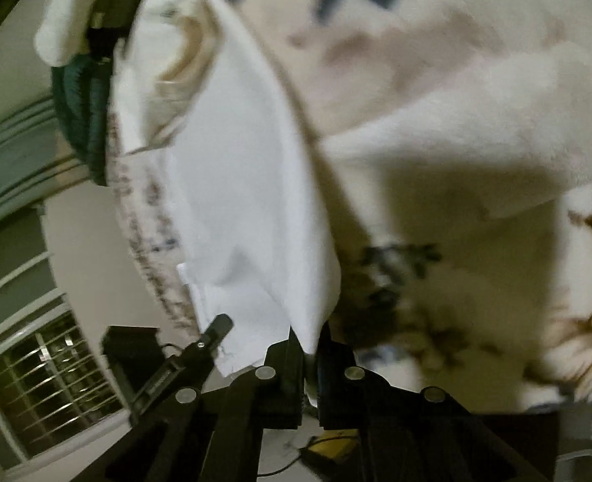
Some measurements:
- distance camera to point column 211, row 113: 17.4 cm
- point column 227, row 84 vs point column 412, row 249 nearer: Point column 412, row 249
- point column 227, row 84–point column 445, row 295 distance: 18.4 cm
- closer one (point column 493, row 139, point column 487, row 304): Point column 493, row 139
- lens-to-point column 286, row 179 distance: 12.2 cm
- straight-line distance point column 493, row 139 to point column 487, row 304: 7.2 cm
